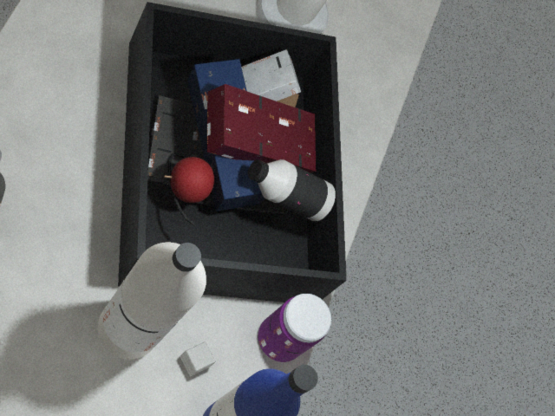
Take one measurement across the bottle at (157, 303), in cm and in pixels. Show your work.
True size ≈ 8.4 cm
Edges: (127, 275), (177, 322)
Size in pixels = √((177 - 127)² + (322 - 275)²) = 69 px
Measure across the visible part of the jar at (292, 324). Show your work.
True size ≈ 6.9 cm
Edges: (280, 307), (309, 348)
Size in pixels = √((309 - 280)² + (348 - 307)²) = 50 px
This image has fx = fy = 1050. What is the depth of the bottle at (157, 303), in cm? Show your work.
Distance = focal length × true size / size in pixels = 1050 × 8.4 / 69 = 127.8 cm
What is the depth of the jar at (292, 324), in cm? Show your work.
Distance = focal length × true size / size in pixels = 1050 × 6.9 / 50 = 144.9 cm
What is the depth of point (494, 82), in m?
2.757
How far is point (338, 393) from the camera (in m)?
2.269
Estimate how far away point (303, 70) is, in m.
1.701
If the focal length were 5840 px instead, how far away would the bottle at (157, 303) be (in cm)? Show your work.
Distance = focal length × true size / size in pixels = 5840 × 8.4 / 69 = 711.0 cm
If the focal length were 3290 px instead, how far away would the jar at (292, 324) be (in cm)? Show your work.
Distance = focal length × true size / size in pixels = 3290 × 6.9 / 50 = 454.0 cm
